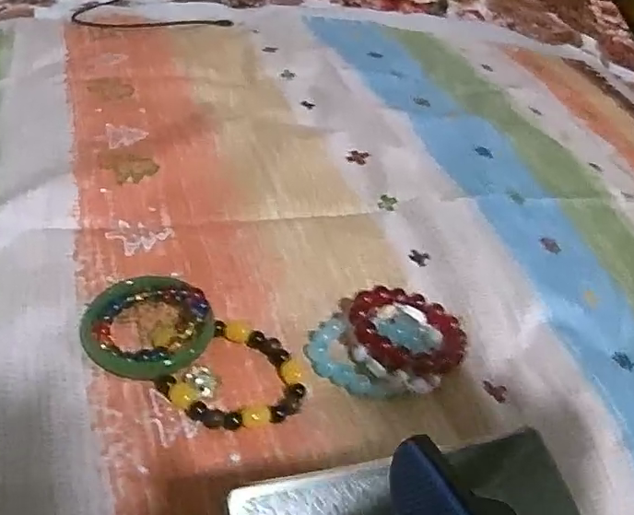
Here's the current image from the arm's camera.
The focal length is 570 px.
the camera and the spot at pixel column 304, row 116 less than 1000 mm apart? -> yes
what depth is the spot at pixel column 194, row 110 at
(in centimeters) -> 49.8 cm
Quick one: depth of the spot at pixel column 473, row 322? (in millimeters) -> 371 mm
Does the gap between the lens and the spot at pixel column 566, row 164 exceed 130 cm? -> no
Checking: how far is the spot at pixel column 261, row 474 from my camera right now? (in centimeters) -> 25.7 cm
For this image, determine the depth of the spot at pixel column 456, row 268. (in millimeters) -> 405 mm
